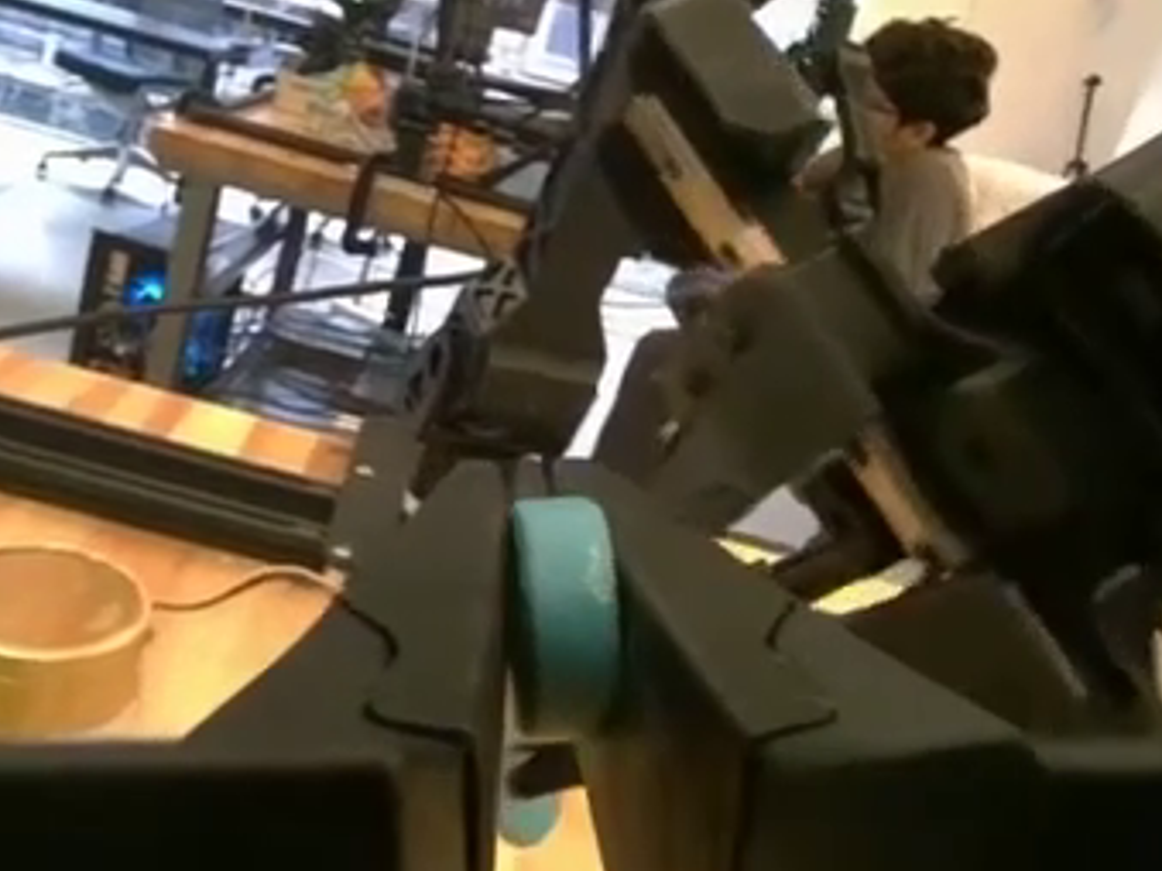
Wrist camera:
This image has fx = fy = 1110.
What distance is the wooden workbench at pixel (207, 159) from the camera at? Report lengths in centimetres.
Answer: 181.2 cm
